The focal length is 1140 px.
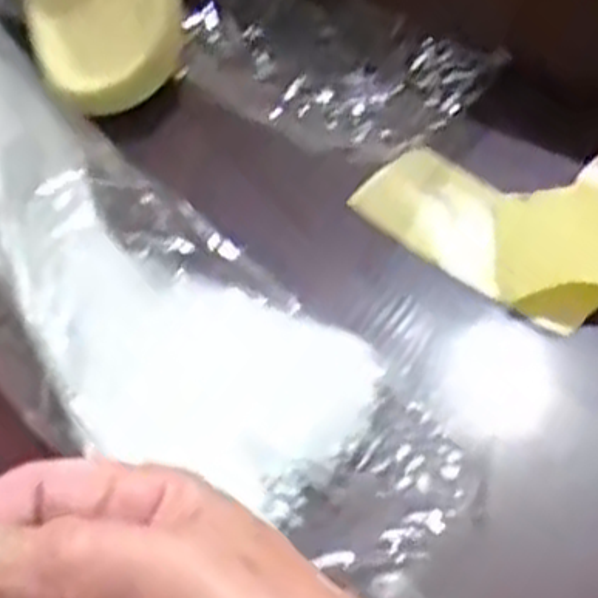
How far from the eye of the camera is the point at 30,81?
626 millimetres

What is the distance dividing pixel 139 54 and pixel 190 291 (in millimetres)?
167

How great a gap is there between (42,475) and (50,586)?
0.04 meters

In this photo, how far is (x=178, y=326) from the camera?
513 millimetres

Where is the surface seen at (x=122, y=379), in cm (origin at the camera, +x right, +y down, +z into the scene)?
(-7.6, 3.5, 50.1)

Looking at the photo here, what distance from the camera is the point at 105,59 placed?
2.053 feet

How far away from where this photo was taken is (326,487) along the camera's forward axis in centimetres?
47.0

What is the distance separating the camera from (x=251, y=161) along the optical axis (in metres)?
0.58

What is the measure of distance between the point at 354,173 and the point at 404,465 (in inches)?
6.47

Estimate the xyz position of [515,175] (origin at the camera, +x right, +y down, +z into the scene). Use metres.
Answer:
(0.118, -0.067, 0.612)

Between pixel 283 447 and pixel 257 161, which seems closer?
pixel 283 447

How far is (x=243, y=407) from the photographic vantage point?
1.631 ft

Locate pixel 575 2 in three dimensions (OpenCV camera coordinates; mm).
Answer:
(141, -151, 566)

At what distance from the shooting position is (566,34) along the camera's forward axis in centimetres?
58.6

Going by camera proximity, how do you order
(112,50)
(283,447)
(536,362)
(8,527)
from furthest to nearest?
(112,50) > (536,362) > (283,447) > (8,527)

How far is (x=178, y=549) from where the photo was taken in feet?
0.98

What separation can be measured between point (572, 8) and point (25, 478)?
15.19 inches

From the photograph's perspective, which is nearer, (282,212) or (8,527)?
(8,527)

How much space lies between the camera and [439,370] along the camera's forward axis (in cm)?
58.5

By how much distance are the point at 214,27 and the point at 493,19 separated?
0.17 m

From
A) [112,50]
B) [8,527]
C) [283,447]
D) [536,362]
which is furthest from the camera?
[112,50]

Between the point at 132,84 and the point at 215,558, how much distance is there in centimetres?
37.3

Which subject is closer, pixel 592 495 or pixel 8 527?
pixel 8 527
